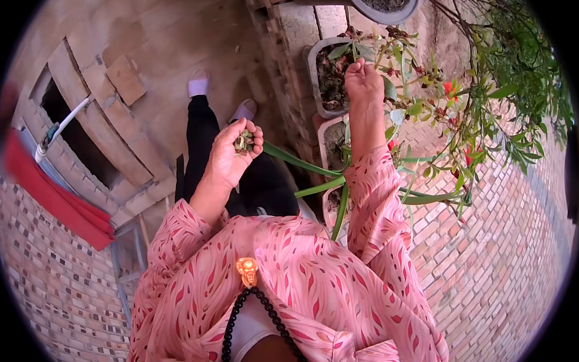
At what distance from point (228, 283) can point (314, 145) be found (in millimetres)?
688

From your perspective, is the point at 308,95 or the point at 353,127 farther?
the point at 308,95

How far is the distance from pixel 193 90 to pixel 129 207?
90.3 cm

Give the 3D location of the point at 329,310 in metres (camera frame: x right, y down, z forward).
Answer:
(0.041, 0.130, 0.161)

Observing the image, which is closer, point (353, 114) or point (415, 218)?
point (353, 114)

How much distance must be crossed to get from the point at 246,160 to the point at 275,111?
790 millimetres

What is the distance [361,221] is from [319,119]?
47.2 centimetres

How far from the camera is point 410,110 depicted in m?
0.303

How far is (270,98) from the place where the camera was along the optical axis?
3.176ft

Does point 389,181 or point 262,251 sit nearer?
point 262,251

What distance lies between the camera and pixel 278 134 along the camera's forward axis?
114.7cm

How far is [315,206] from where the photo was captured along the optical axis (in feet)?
3.279

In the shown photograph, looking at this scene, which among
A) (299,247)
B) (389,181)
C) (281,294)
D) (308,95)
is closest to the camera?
(281,294)

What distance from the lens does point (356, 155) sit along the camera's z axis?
0.292 metres

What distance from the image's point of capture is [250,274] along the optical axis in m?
0.167

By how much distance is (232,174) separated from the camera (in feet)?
0.954

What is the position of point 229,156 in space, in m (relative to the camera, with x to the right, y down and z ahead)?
(-0.090, -0.036, 0.279)

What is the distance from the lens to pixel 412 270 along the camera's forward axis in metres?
0.200

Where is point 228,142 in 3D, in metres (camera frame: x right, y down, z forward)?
(-0.091, -0.056, 0.274)

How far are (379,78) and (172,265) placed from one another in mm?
452

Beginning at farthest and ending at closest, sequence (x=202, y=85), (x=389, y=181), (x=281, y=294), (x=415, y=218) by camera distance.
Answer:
(x=415, y=218) → (x=202, y=85) → (x=389, y=181) → (x=281, y=294)

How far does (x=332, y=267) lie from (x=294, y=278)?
0.046 m

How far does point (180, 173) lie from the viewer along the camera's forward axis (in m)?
0.472
